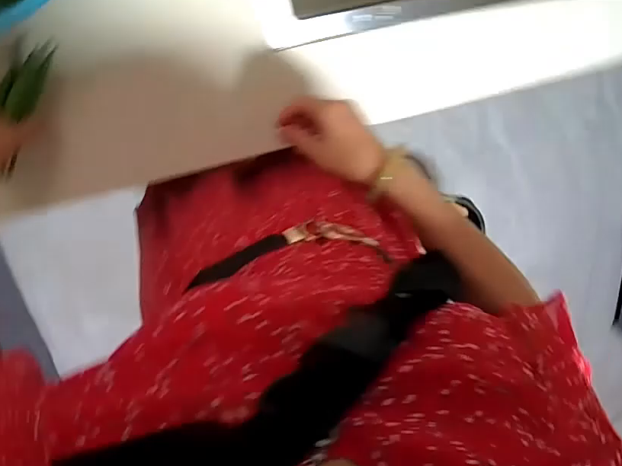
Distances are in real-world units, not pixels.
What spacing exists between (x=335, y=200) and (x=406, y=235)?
0.157 m

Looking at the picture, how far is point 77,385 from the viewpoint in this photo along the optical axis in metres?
0.229

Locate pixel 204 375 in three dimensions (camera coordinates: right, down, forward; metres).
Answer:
(-0.051, 0.074, 0.229)

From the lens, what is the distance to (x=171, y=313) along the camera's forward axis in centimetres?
25.6

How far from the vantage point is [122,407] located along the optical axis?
21.5 cm

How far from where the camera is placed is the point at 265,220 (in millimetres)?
485

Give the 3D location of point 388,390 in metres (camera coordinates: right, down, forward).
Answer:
(0.039, 0.076, 0.217)

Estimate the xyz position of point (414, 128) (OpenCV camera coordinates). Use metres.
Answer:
(0.338, -0.322, 1.454)

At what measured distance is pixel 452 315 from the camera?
0.259 m

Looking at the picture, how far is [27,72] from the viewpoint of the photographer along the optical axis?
0.395m

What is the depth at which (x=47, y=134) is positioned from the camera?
46.6 cm

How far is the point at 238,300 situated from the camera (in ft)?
0.859

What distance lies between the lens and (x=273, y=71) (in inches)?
20.12

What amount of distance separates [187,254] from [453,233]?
0.850ft
